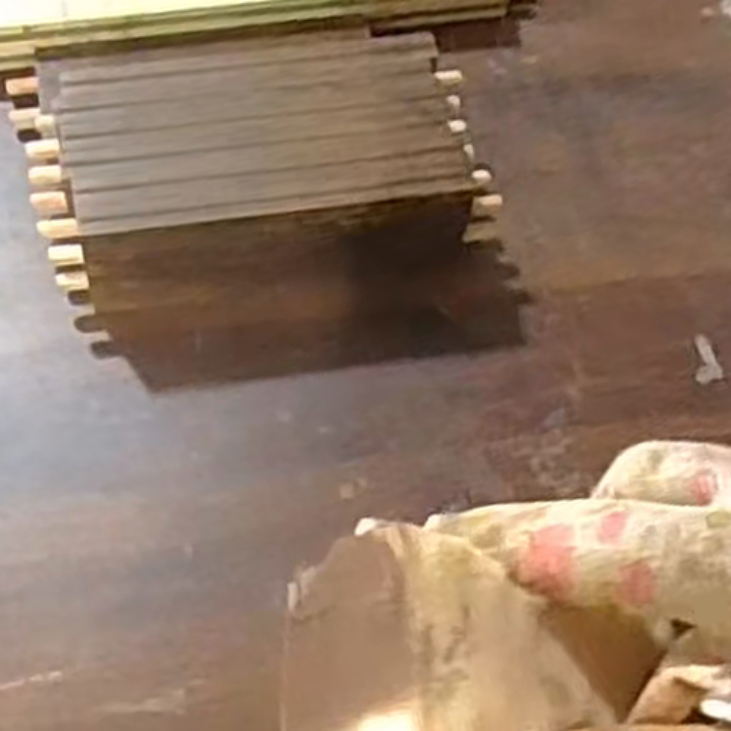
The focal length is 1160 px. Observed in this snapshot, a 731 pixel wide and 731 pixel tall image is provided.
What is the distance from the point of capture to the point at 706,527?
22.7 cm

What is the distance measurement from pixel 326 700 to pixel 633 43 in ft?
1.63

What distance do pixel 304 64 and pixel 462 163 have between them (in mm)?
86

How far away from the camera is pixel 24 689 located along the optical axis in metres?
0.46

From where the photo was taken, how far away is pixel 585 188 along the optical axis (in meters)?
0.61

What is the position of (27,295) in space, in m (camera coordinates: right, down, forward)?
(-0.162, -0.033, 0.540)

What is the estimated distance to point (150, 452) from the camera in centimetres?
50.8

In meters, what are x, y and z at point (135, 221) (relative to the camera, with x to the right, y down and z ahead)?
(-0.100, -0.061, 0.492)

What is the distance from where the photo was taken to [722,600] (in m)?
0.22

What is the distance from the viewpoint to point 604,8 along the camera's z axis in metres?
0.66

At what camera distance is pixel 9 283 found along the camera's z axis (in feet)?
1.78

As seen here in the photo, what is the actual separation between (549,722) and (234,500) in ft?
0.93

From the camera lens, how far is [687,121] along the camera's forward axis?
627mm

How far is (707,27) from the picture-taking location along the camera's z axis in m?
0.66

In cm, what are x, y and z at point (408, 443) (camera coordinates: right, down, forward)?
(1.8, 3.6, 52.7)
